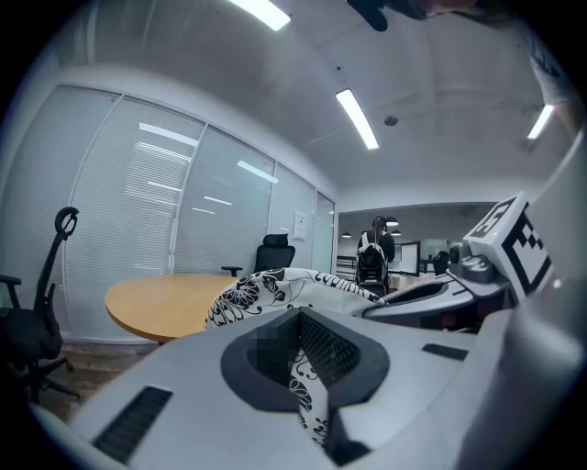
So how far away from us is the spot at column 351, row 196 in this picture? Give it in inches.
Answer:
Roughly 128.9 in.
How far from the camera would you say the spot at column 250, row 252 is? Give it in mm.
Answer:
Roughly 1664 mm.
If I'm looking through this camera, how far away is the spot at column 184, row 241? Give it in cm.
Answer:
Roughly 111.9 cm.
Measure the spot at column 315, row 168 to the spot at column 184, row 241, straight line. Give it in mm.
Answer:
Roughly 2690 mm.
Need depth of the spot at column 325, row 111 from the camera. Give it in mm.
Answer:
Roughly 2028 mm.
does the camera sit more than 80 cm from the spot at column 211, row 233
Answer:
Yes.
